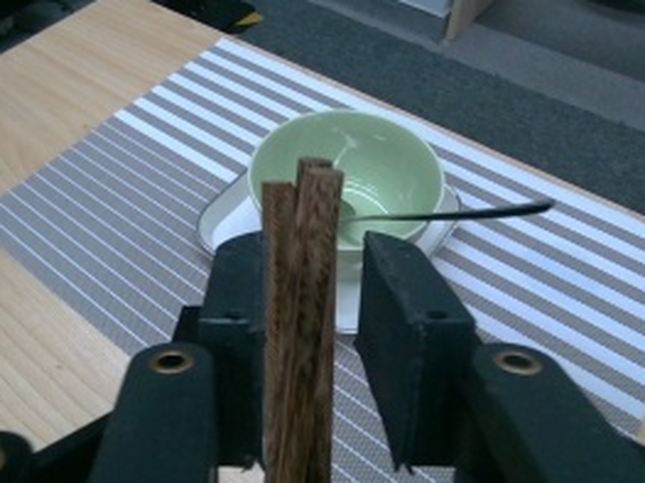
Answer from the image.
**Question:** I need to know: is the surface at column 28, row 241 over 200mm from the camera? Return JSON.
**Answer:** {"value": true}

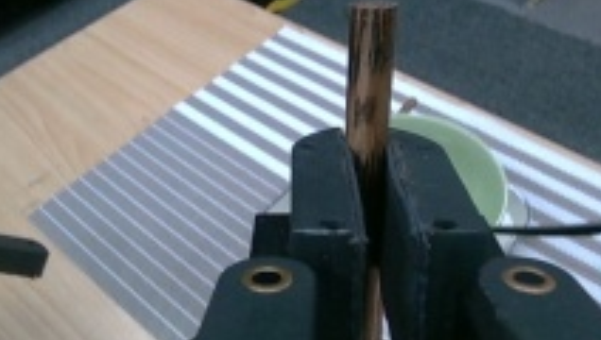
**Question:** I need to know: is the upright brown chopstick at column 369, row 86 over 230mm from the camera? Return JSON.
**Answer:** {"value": false}

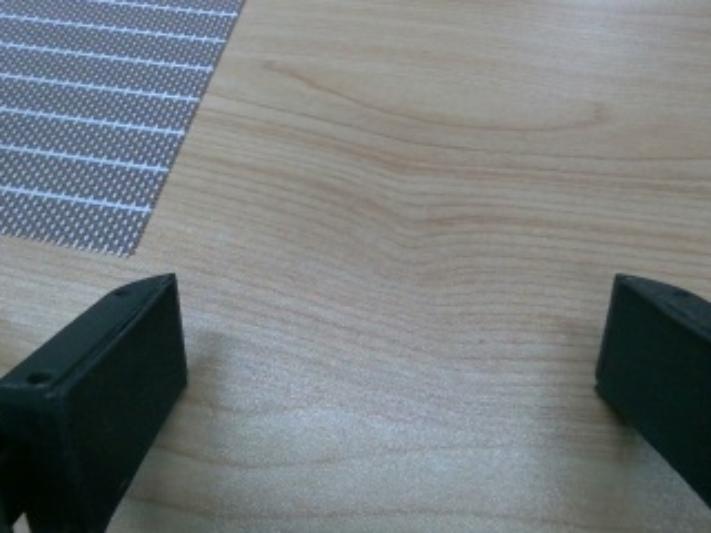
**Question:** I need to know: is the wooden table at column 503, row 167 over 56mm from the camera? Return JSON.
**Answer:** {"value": true}

